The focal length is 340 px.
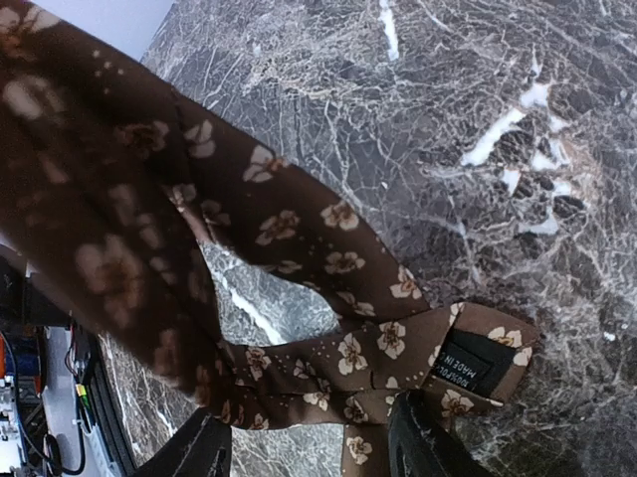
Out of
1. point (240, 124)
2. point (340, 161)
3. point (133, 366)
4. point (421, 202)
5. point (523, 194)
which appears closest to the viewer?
point (523, 194)

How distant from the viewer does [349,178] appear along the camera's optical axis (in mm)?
124

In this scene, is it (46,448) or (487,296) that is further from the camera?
(46,448)

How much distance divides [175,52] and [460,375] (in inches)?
13.09

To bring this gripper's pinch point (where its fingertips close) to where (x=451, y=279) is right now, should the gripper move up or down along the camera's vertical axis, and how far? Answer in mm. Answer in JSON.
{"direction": "up", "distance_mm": 40}

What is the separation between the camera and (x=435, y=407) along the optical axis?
8.7 cm

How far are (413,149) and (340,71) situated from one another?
0.180ft

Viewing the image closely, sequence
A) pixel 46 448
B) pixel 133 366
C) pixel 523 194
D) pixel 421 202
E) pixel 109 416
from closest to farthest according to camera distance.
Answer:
pixel 523 194
pixel 421 202
pixel 133 366
pixel 109 416
pixel 46 448

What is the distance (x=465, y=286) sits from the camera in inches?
3.61

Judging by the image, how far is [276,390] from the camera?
115 millimetres

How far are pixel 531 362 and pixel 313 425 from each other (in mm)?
82

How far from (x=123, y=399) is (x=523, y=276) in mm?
290

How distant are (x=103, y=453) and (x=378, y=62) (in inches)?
15.95

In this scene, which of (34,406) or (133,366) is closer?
(133,366)

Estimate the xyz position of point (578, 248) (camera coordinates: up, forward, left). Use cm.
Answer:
(-0.3, 7.2, -7.2)

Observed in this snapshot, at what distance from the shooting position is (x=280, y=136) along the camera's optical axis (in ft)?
0.502

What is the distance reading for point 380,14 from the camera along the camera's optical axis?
12.6 centimetres

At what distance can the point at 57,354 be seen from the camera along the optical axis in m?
0.435

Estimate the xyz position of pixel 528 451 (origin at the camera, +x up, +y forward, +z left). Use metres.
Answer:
(-0.060, 0.069, -0.062)

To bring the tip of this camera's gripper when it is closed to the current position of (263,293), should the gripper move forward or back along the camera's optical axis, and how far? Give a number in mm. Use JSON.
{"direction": "forward", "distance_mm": 51}

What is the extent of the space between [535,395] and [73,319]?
42.6cm

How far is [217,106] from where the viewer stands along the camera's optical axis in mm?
197

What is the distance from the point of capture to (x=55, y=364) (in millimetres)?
441

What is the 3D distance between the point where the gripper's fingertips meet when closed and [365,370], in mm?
21

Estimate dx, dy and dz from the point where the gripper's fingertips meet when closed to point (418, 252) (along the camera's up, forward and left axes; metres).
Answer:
(0.048, 0.009, -0.034)

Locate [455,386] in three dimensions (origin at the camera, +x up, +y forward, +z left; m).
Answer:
(-0.041, 0.084, -0.041)

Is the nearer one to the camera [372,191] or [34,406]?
[372,191]
